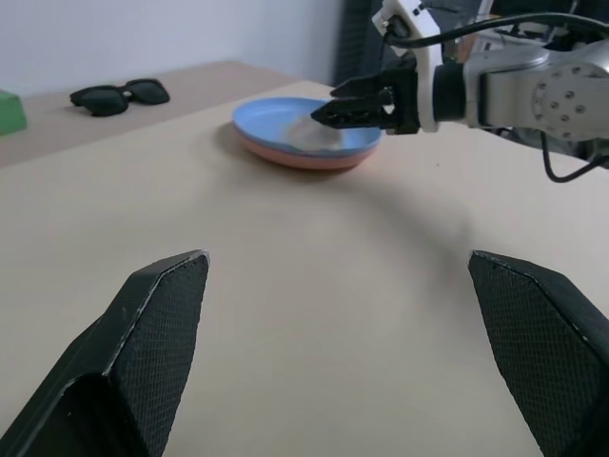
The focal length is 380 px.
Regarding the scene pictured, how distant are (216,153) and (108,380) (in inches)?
16.46

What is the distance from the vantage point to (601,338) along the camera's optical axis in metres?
0.060

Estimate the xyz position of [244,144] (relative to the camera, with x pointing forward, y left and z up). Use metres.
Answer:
(0.440, 0.069, 0.102)

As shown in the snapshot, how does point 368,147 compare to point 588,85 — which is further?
point 368,147

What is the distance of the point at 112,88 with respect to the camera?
0.544m

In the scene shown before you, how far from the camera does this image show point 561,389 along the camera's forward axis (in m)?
0.065

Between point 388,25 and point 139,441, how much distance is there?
0.338m

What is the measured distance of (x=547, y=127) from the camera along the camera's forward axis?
0.283 metres

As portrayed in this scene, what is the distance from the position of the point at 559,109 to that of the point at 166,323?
12.18 inches

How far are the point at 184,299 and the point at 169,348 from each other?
1.2cm

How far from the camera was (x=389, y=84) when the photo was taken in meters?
0.335

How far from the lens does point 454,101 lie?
0.314 m

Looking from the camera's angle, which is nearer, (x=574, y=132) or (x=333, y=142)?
(x=574, y=132)

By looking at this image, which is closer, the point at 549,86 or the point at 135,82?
the point at 549,86

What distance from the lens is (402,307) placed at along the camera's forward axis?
273 mm

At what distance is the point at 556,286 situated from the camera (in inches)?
2.85

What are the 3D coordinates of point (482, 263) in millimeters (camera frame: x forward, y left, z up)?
(96, -46, -8)

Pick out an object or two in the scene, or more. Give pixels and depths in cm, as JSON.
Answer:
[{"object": "pink plate", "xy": [296, 157], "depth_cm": 41.1}]
